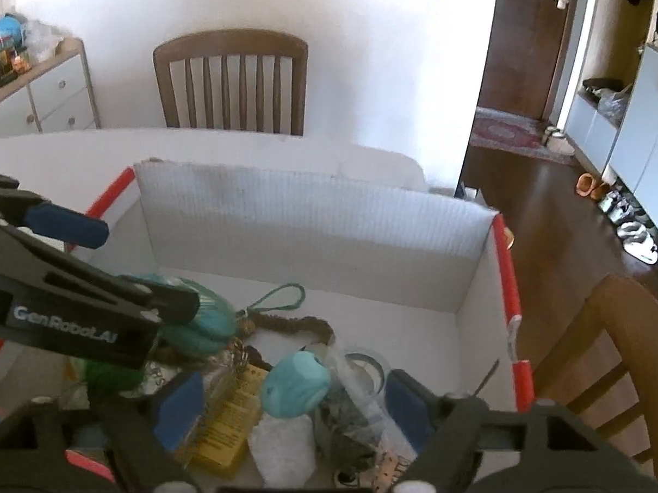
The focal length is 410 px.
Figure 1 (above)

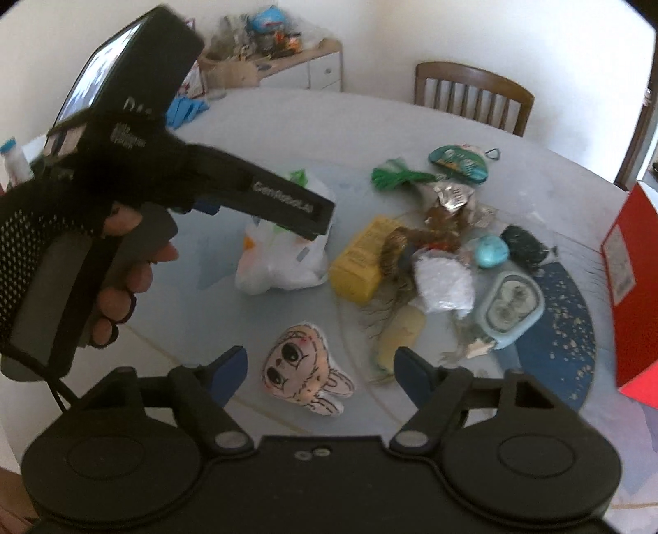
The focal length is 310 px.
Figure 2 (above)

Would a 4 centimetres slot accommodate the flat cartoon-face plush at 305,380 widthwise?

No.

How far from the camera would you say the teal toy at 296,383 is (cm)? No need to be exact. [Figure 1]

The camera is 20 centimetres from the teal toy at 296,383.

